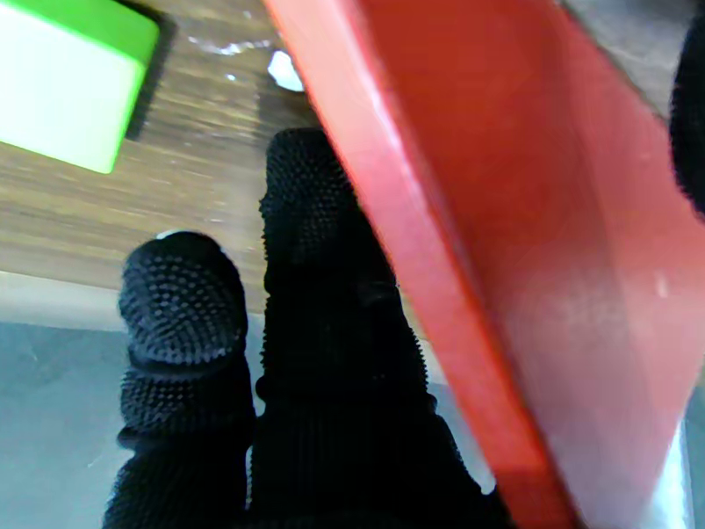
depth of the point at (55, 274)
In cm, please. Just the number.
29.2

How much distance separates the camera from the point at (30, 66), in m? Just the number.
0.076

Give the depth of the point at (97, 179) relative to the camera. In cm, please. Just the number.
13.9

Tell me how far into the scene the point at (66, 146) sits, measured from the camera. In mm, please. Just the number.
99

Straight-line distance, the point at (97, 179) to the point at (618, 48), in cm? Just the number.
13.3

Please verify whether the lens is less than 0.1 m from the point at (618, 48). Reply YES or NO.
YES.

